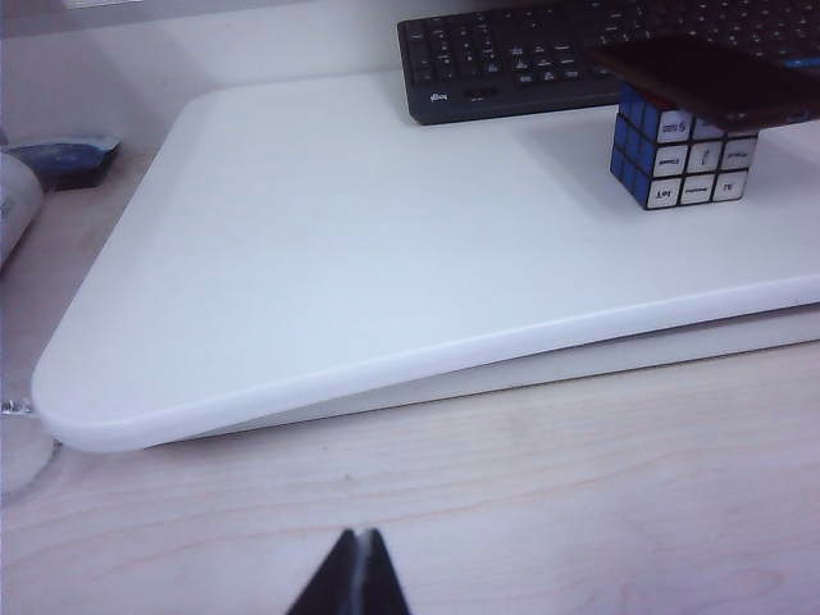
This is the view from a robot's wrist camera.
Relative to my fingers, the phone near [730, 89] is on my right.
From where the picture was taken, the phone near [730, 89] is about 28 centimeters away.
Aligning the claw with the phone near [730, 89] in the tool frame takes 16 centimeters right and 4 centimeters up.
